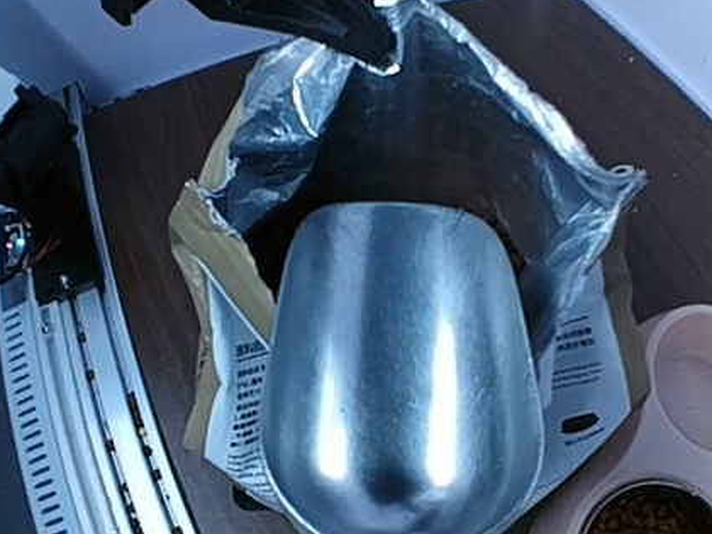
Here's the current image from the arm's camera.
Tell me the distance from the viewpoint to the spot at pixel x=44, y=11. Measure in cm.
55.1
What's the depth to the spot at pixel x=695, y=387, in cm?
42.7
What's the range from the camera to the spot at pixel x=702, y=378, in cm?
43.0
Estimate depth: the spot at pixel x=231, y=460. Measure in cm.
22.1
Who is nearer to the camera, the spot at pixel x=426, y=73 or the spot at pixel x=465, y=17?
spot at pixel x=426, y=73
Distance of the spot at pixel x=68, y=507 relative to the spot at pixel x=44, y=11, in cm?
52.3
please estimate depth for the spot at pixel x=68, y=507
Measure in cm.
38.6
